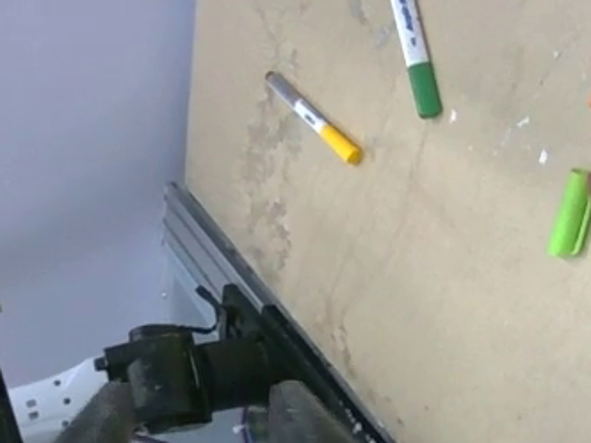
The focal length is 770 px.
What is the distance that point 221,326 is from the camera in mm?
742

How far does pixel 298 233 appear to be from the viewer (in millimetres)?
636

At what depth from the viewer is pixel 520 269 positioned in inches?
16.32

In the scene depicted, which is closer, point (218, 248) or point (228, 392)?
point (228, 392)

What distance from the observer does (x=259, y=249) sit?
0.708 metres

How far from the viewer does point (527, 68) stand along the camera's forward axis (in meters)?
0.402

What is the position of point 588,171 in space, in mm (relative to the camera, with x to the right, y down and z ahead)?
(133, -22, 373)

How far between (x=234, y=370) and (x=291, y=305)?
0.075m

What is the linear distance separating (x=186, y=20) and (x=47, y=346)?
0.425 metres

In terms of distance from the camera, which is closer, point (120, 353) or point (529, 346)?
point (529, 346)

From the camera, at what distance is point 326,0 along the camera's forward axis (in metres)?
0.562

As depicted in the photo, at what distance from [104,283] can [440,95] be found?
0.581 metres

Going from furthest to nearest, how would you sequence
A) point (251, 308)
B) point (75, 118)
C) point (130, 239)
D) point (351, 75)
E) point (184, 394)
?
point (130, 239) → point (75, 118) → point (251, 308) → point (184, 394) → point (351, 75)

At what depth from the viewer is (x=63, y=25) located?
0.767m

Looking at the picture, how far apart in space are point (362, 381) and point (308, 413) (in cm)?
45.7

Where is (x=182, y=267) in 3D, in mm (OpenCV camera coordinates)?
(-132, 54, 885)

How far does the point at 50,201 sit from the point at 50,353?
0.695 ft

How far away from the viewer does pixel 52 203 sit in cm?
84.6

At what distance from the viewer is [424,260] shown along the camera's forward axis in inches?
19.17

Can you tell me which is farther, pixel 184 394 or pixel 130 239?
pixel 130 239

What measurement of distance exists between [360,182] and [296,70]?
120 millimetres

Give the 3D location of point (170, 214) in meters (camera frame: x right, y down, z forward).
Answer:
(-0.150, -0.008, 0.906)

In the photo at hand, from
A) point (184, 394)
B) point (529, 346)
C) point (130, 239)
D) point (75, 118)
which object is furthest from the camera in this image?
point (130, 239)
